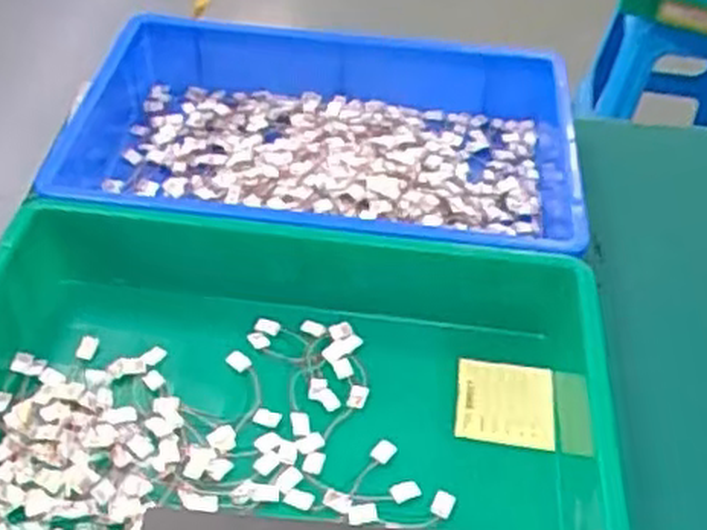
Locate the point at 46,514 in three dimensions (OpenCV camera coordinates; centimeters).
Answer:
(-19.7, 16.0, 55.9)

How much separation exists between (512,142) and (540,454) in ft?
1.151

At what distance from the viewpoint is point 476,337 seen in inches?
27.55

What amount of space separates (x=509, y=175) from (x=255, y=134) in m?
0.240

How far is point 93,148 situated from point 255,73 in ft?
0.603

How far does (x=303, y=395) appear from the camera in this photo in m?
0.640

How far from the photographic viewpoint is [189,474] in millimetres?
585

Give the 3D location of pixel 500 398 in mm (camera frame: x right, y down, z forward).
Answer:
(108, 98, 653)

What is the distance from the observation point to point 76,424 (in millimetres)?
608

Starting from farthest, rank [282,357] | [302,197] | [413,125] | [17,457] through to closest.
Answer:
[413,125]
[302,197]
[282,357]
[17,457]

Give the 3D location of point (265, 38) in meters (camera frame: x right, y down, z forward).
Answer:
(-0.083, -0.214, 0.832)

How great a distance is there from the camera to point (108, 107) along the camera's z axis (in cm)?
87.4

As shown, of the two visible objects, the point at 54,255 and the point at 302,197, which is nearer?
the point at 54,255

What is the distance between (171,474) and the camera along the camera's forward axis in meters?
0.583

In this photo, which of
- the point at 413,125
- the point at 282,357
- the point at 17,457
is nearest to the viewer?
the point at 17,457

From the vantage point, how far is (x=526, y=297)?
0.677 metres

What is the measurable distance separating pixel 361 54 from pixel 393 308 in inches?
10.62

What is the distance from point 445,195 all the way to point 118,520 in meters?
0.396

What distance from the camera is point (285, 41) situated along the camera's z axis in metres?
0.826

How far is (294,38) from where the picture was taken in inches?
32.38

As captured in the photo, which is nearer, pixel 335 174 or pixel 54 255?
pixel 54 255

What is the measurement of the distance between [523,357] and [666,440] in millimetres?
471

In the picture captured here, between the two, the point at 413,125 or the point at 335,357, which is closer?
the point at 335,357
